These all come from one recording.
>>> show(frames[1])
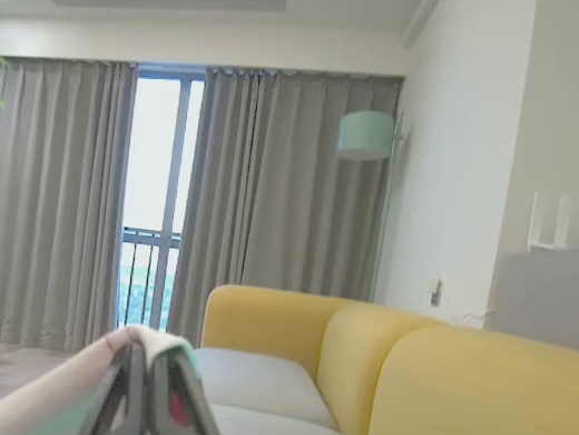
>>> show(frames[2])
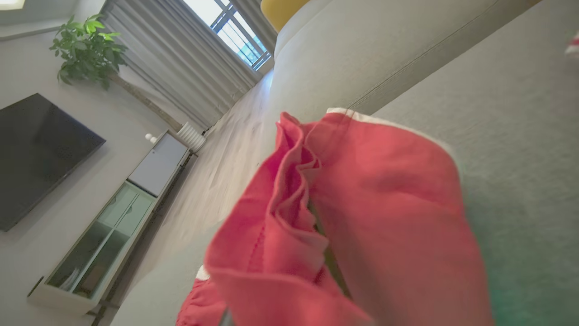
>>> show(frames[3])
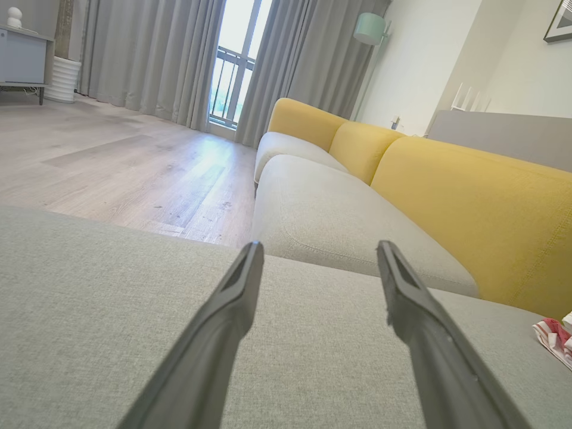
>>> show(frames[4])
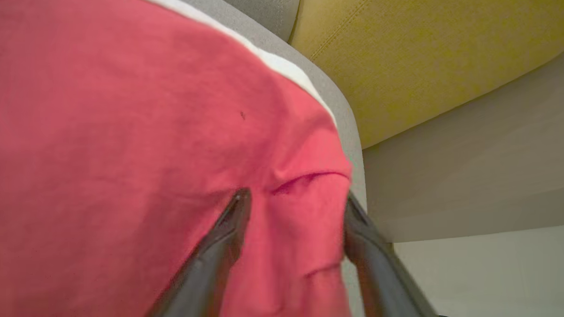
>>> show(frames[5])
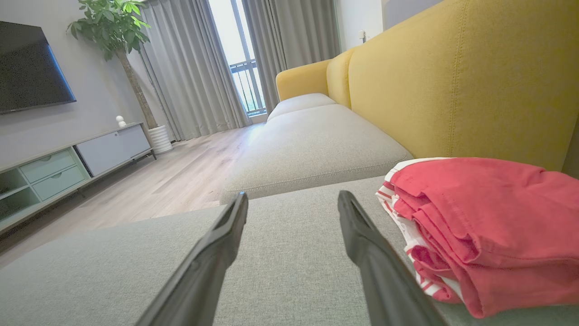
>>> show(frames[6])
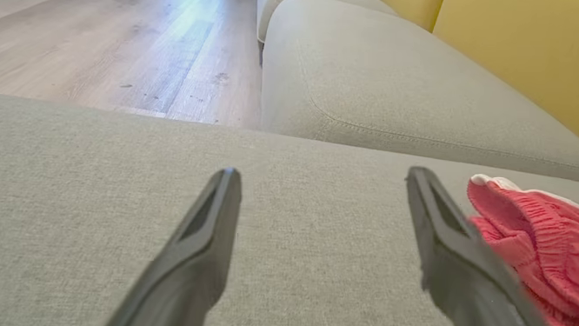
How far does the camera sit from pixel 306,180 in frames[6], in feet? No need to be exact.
1 ft
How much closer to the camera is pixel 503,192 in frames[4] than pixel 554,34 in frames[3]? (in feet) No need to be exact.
3 ft
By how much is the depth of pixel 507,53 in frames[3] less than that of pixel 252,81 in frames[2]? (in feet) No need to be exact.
6 ft
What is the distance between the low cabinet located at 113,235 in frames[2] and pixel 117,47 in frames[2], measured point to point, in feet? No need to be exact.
7 ft
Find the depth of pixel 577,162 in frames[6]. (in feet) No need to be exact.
2 ft
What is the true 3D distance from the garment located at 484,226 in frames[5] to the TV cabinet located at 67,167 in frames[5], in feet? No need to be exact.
9 ft
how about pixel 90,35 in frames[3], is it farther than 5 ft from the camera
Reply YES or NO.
YES
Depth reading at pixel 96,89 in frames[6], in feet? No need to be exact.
4 ft
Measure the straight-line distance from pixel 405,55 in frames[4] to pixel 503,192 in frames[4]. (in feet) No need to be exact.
1 ft
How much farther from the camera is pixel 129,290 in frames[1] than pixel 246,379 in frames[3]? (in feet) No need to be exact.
12 ft
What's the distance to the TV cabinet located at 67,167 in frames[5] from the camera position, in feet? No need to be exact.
6 ft
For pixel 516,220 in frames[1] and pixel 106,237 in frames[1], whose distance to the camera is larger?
pixel 106,237 in frames[1]
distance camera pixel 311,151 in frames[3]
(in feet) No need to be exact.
7 ft
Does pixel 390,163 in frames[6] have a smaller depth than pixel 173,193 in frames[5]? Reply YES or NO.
YES
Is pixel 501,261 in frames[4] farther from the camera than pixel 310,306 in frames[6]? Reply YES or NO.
YES
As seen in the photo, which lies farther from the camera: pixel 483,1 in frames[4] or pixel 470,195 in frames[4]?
pixel 470,195 in frames[4]
